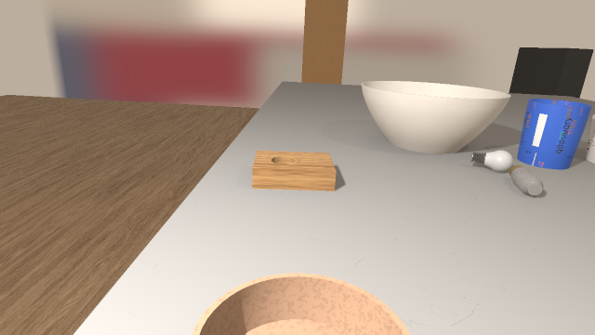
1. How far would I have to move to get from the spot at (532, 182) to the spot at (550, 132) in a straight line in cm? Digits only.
12.5
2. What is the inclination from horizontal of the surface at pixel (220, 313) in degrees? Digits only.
85
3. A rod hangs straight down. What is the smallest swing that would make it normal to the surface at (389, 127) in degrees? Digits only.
55
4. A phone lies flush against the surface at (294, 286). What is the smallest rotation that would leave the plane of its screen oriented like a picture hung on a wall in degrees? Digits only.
5
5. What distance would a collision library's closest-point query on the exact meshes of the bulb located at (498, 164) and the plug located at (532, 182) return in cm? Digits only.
1.1
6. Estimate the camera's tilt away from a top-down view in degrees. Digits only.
71
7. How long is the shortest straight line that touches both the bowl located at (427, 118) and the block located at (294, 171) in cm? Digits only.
11.8
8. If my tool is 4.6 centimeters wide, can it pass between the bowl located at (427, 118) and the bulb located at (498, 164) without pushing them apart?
no
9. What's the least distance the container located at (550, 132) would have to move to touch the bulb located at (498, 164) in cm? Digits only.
5.2
